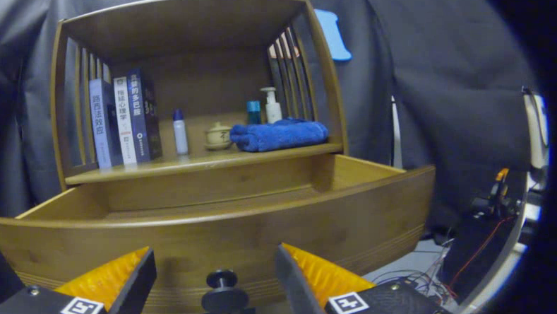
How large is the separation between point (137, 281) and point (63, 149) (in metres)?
0.370

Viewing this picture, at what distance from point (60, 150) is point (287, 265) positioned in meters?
0.408

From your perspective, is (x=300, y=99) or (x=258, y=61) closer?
(x=300, y=99)

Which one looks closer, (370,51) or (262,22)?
(262,22)

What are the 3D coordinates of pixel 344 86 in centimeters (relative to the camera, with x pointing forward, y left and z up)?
(92.1, -29.5, 33.5)

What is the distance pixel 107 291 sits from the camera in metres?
0.064

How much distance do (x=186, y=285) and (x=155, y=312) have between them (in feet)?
0.181

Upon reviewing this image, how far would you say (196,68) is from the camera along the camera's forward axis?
673 millimetres

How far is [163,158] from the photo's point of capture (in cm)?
50.5

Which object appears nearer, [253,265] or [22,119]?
[253,265]

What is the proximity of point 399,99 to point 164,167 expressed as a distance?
1.164 m

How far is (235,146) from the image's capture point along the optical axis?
0.624 m

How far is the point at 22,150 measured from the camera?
381 mm

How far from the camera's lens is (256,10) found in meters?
0.448

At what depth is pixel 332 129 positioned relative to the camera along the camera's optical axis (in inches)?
18.66

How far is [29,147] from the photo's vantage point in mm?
402

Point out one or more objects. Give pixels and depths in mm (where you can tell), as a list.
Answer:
- folded blue towel (279,134): 442 mm
- small white bottle (180,134): 573 mm
- dark round knob (222,292)
- small lidded pot (218,136): 593 mm
- pump bottle (272,105): 677 mm

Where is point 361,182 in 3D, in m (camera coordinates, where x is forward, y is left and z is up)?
(0.377, -0.144, -0.048)
